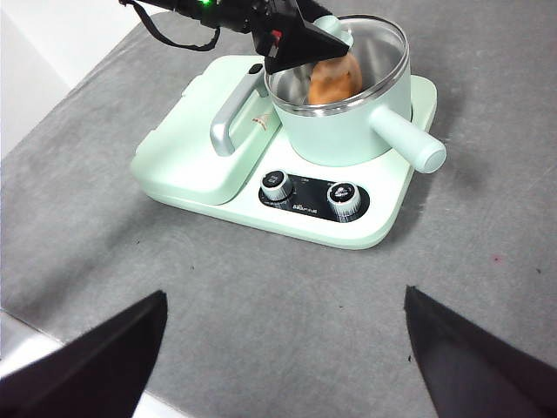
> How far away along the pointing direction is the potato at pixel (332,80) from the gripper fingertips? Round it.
34cm.
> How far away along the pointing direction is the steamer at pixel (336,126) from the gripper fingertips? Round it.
30cm.
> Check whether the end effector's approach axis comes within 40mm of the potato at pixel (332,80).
No.
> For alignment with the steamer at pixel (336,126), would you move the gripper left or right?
Right.
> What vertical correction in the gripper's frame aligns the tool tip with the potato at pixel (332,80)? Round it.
Up: 5cm.
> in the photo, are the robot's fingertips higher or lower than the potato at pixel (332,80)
Lower.
